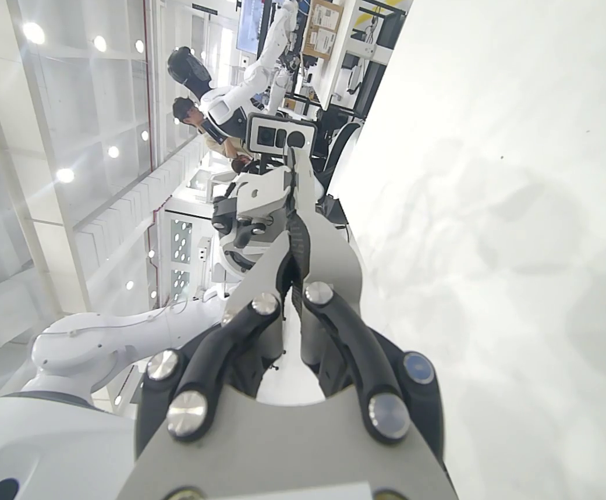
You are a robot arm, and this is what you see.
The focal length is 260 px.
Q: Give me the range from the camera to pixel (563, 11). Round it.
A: 15 centimeters.
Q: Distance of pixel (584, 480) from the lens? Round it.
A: Somewhere near 12 centimeters.
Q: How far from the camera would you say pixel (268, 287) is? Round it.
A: Close to 9 centimeters.
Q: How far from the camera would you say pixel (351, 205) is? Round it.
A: Its depth is about 50 centimeters.
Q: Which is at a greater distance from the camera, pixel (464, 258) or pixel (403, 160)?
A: Pixel (403, 160) is further away.
